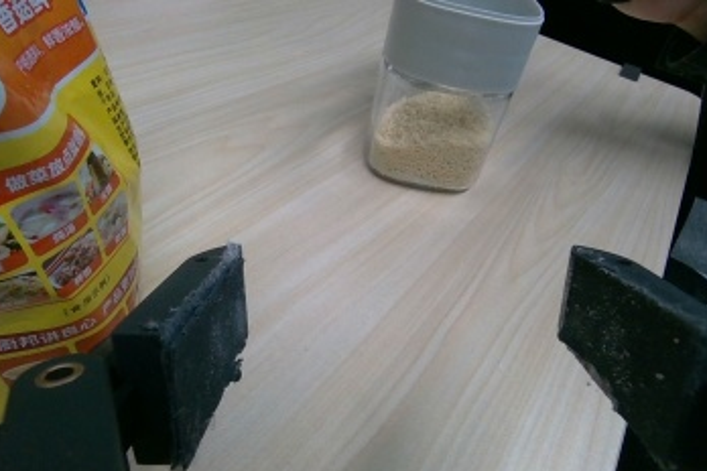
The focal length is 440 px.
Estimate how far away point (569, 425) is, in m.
0.176
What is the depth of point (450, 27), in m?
0.202
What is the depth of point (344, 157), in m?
0.281
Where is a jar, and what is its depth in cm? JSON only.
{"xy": [460, 45], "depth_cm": 20.6}
